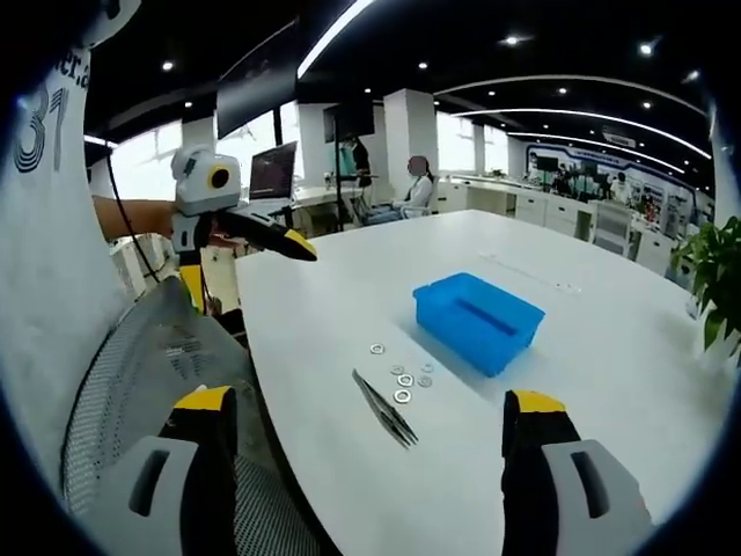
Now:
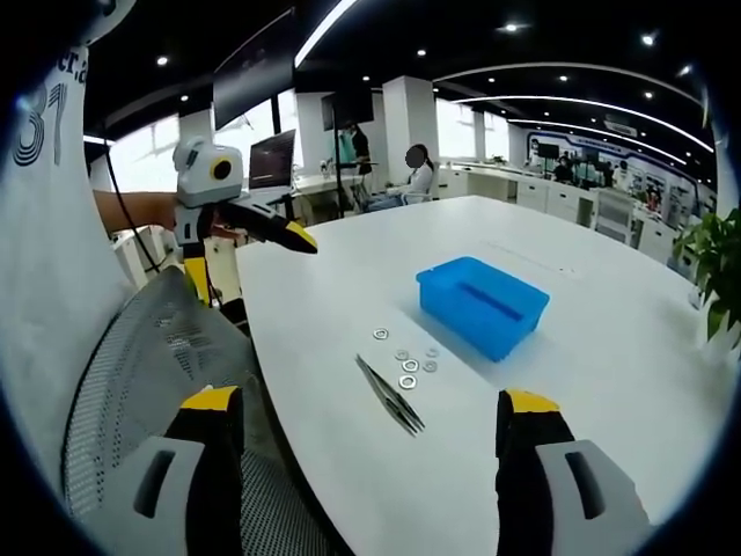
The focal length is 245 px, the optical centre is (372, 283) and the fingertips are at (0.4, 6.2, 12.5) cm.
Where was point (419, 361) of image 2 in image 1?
[414, 376]
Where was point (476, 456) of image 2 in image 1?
[471, 468]
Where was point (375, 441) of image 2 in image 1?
[370, 454]
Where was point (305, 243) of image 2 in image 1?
[304, 251]
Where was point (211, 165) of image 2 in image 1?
[209, 173]
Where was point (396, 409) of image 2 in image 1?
[390, 422]
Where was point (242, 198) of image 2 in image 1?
[240, 207]
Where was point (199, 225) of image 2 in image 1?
[197, 233]
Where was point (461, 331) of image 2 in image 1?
[456, 347]
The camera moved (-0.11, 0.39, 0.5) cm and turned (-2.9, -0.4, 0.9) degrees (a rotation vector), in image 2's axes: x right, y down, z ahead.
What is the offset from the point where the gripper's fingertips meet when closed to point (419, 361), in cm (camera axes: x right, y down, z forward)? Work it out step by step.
Same point in image 1: (414, 376)
Lens distortion: small
Corrected for the turn = (414, 376) rotated by (2.9, 0.4, -0.9) degrees = (416, 362)
Parallax in x = 416 - 419 = -3 px, too small to triangulate
Depth ≈ 27.4 cm
Right of the camera ≈ 5.5 cm
Down from the camera ≈ 9.3 cm
From the fingertips = (right, down, depth) - fingertips = (5.5, 9.3, 27.4) - (0.4, 6.2, 12.5) = (5.1, 3.1, 14.9) cm
Between the fingers? no
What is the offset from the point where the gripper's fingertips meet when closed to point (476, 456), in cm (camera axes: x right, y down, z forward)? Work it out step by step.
Same point in image 1: (471, 468)
Lens distortion: too large to triangulate
Depth ≈ 16.2 cm
Right of the camera ≈ 9.2 cm
Down from the camera ≈ 15.4 cm
From the fingertips = (right, down, depth) - fingertips = (9.2, 15.4, 16.2) - (0.4, 6.2, 12.5) = (8.8, 9.2, 3.7) cm
Between the fingers? no
